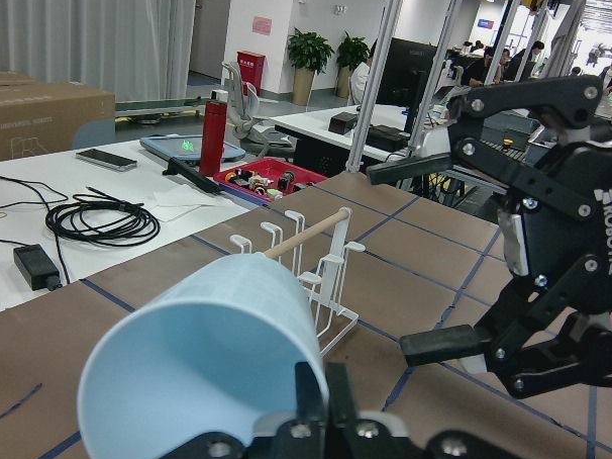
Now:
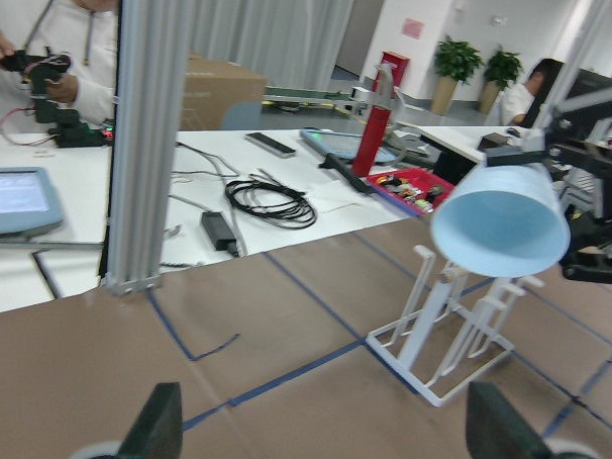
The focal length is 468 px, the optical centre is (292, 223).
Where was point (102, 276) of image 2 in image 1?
out of view
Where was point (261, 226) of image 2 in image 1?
[92, 251]
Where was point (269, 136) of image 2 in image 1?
[105, 151]
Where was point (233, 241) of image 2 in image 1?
[54, 274]
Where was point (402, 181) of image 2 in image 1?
[253, 173]
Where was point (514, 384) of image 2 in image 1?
[361, 354]
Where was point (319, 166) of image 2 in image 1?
[163, 173]
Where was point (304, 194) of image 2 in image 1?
[143, 205]
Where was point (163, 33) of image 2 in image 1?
out of view
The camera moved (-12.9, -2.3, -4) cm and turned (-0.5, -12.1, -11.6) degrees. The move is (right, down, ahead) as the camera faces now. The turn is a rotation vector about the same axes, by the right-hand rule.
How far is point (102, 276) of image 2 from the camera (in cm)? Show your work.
In image 1: out of view, so can't triangulate
Depth by eye ≈ 63.9 cm
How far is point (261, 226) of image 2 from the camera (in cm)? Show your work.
In image 1: (92, 251)
Lens distortion: small
With the camera's turn undone = (92, 251) rotated by (0.5, 12.1, 11.6) degrees = (199, 217)
Shift in x = 199 - 261 = -62 px
Pixels from centre = 199 - 292 = -93 px
Depth = (focal length · move right - pixels from centre · move ahead) / shift = (468 · (-12.9) - (-93) · (-4)) / (-62) = (-6037.2 - 372) / (-62) = -6409.2 / (-62) = 103.4 cm
